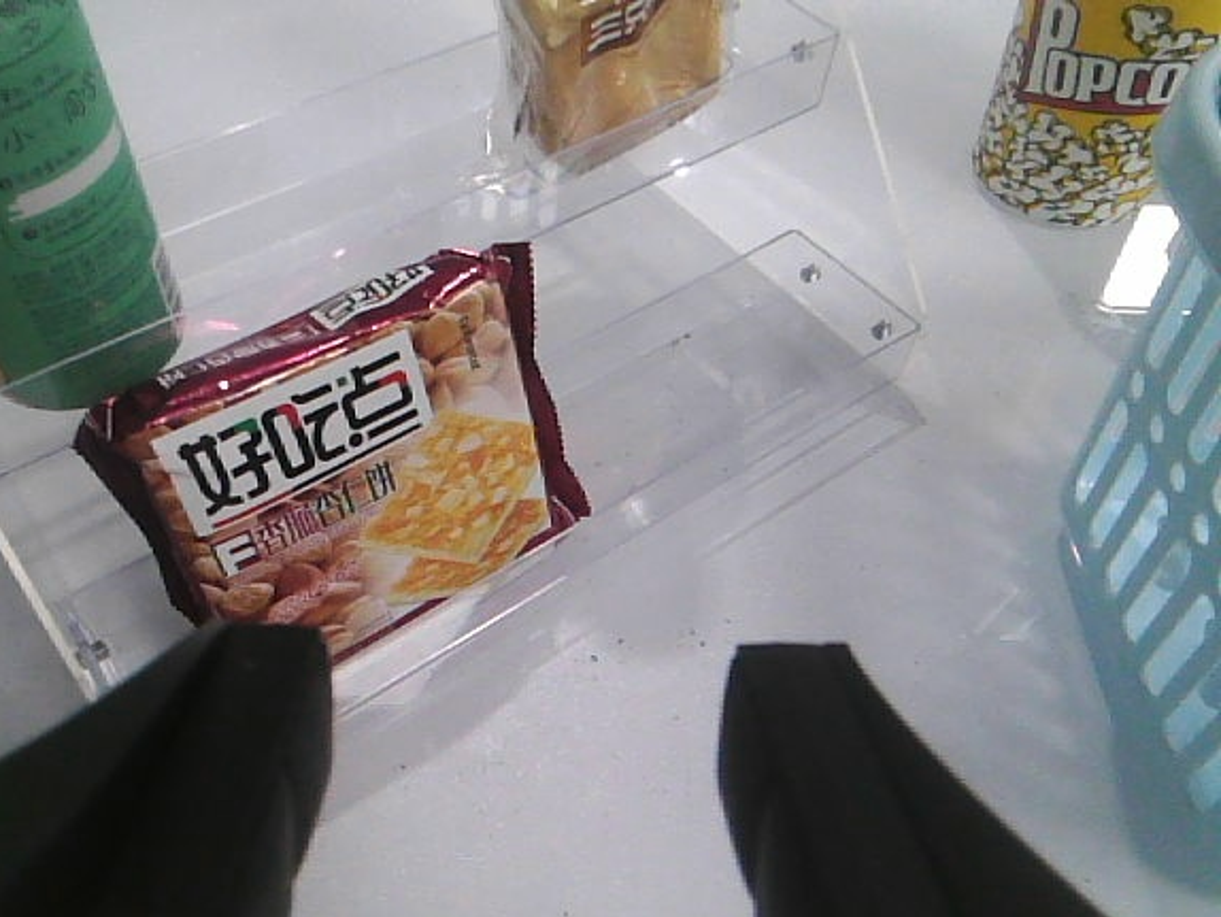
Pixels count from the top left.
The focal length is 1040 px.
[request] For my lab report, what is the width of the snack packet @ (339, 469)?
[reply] 14 cm
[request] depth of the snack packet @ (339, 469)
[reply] 32 cm
